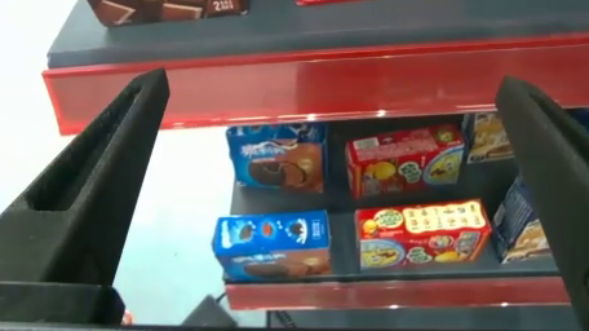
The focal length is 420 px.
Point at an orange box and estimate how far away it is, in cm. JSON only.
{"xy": [417, 234], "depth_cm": 46.2}
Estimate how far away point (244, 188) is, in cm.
60.1
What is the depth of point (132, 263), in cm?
100.8
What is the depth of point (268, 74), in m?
0.225
